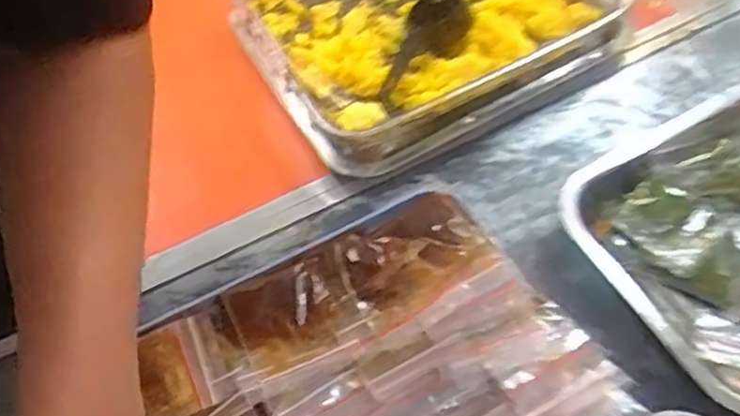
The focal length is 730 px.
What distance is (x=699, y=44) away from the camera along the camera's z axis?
2.156 ft

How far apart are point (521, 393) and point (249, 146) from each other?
298mm

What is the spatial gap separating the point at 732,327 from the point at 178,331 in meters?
0.38

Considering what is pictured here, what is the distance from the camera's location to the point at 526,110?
0.65 m

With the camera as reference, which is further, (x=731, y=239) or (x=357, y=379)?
(x=731, y=239)

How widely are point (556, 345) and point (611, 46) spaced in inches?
11.78

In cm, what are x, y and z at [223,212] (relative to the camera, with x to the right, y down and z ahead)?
(-12.2, 0.3, 59.8)

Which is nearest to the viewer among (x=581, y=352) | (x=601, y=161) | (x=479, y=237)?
(x=581, y=352)

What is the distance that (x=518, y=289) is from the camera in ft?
1.62

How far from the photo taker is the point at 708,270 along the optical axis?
0.52 m

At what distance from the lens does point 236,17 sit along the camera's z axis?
64.4 cm

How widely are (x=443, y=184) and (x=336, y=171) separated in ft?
0.28

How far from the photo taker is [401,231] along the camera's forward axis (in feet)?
1.79

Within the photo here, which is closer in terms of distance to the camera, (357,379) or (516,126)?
(357,379)

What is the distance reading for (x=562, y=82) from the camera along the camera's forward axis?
2.124 feet

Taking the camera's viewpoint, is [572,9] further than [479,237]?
Yes

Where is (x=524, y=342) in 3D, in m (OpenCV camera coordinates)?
(0.098, 0.086, 0.480)

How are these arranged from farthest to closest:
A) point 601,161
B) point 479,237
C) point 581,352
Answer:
point 601,161 > point 479,237 > point 581,352

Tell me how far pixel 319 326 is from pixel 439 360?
0.278ft

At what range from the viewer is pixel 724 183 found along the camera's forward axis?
0.56m

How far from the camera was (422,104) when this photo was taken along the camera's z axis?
0.57m

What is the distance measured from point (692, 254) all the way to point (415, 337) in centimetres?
20.5

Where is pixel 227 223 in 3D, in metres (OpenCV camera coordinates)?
(-0.117, 0.012, 0.593)
